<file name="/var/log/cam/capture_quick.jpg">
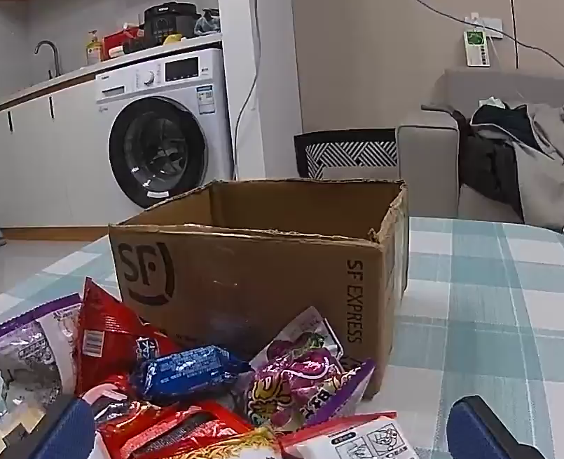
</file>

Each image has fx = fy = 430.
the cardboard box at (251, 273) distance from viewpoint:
0.8 feet
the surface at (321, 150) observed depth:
6.7 feet
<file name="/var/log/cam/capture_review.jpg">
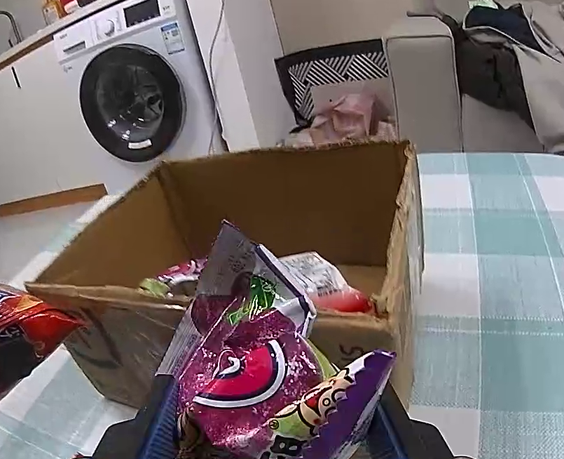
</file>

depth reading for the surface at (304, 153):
0.9 feet
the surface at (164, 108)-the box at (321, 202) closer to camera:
the box at (321, 202)
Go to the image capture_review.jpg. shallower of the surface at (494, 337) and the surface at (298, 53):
the surface at (494, 337)
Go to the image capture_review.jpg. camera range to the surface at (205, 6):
4.4 feet
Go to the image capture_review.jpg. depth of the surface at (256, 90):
5.2 feet
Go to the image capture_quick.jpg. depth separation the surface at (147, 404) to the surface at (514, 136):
3.4 feet
